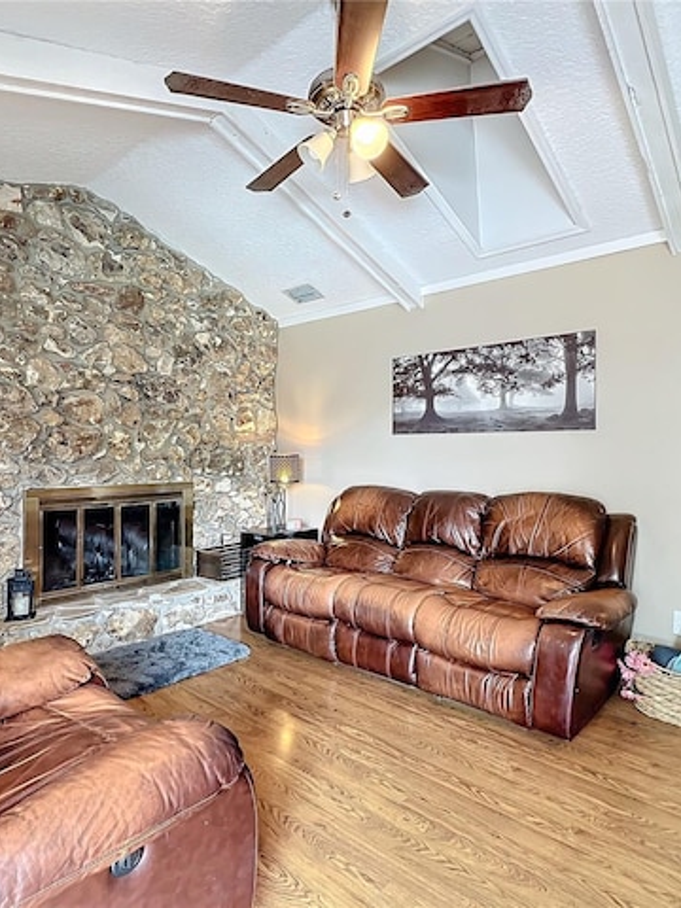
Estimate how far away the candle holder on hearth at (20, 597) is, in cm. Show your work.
Opposite edges: (20, 568), (20, 620)
Real size: about 31.5 cm
Size in pixels = 620 - 568 = 52 px
Focal length: about 580 px
Distance from the camera = focal length * real size / size in pixels = 580 * 31.5 / 52 = 351.3 cm
